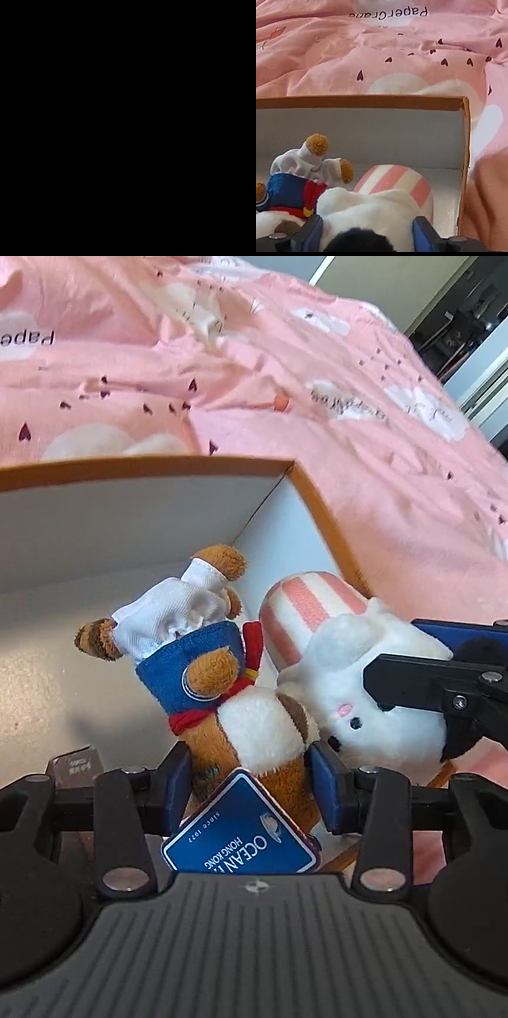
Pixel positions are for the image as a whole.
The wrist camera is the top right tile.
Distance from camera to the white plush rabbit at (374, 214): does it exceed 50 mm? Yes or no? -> yes
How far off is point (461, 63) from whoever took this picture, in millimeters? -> 426
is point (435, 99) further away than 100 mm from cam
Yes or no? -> yes
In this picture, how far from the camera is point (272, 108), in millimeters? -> 320
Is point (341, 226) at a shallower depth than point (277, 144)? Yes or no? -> yes
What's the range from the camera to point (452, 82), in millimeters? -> 404
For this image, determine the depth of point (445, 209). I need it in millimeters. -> 315
